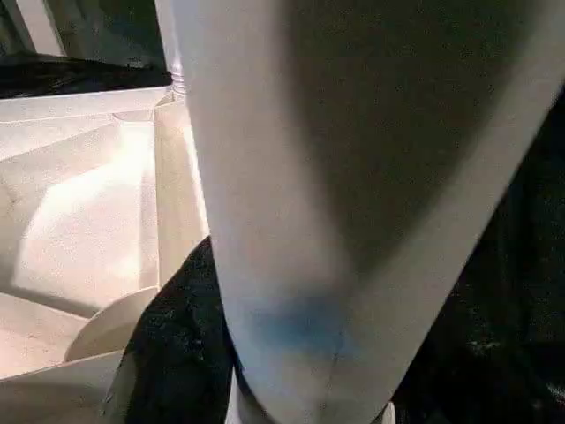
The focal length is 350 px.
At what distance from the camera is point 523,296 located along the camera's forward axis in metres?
0.239

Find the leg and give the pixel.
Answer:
[336,177]
